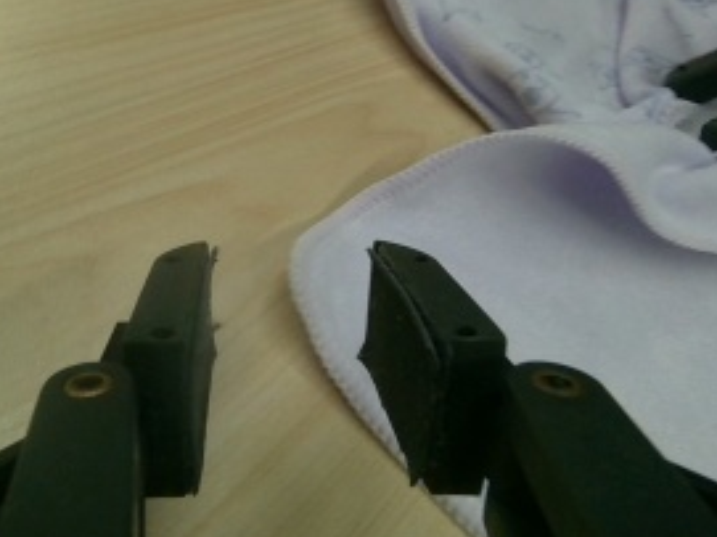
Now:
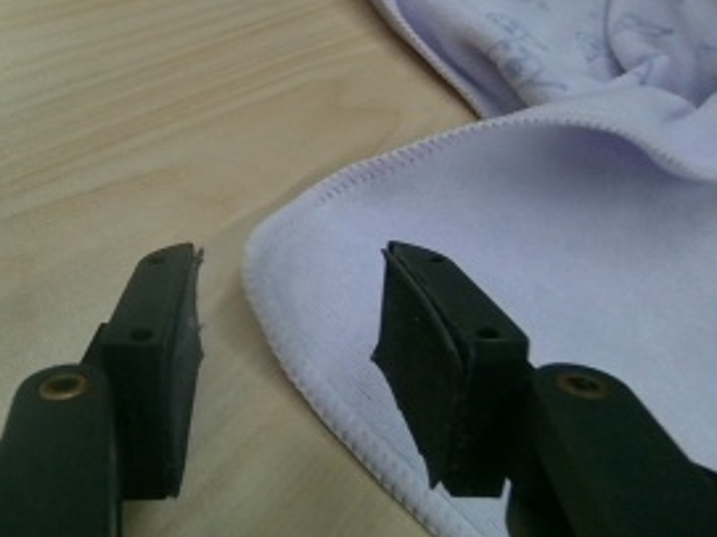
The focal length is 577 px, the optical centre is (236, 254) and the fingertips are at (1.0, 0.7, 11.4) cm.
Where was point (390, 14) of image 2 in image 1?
[415, 42]
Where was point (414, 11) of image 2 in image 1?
[438, 40]
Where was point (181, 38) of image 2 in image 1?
[223, 61]
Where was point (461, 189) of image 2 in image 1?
[478, 205]
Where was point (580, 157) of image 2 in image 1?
[582, 178]
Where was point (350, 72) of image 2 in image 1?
[379, 96]
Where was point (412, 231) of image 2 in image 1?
[437, 246]
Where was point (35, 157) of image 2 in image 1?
[95, 167]
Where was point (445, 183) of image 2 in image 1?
[463, 200]
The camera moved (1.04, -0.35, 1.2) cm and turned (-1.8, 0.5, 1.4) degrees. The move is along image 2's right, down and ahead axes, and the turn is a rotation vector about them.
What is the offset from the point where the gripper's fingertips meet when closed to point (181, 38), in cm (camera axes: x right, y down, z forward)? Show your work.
In image 1: (223, 61)
Lens distortion: small
Corrected for the turn = (223, 61) rotated by (1.8, -0.5, -1.4) degrees = (213, 41)
Shift in x = 213 - 181 = 32 px
Pixels from centre = 213 - 236 = -23 px
Depth = (focal length * move right - pixels from centre * move ahead) / shift = (577 * 1.04 - (-23) * 1.2) / 32 = (600.08 - (-27.6)) / 32 = 627.68 / 32 = 19.6 cm
Right of the camera = (x - centre x) * depth / focal length = (181 - 236) * 19.6 / 577 = -1.9 cm
Down from the camera = (y - centre y) * depth / focal length = (38 - 254) * 19.6 / 577 = -7.3 cm
Offset = (right, down, depth) - fingertips = (-1.9, -7.3, 19.6) - (1.0, 0.7, 11.4) = (-2.9, -8.0, 8.2) cm
Between the fingers? no
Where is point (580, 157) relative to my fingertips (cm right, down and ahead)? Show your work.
In image 1: (582, 178)
Lens distortion: small
Corrected for the turn = (582, 178) rotated by (1.8, -0.5, -1.4) degrees = (575, 152)
Shift in x = 575 - 580 = -5 px, too small to triangulate
Depth by eye: about 19.1 cm
Right of the camera = (x - centre x) * depth / focal length = (580 - 236) * 19.1 / 577 = 11.4 cm
Down from the camera = (y - centre y) * depth / focal length = (157 - 254) * 19.1 / 577 = -3.2 cm
Offset = (right, down, depth) - fingertips = (11.4, -3.2, 19.1) - (1.0, 0.7, 11.4) = (10.4, -3.9, 7.7) cm
Between the fingers? no
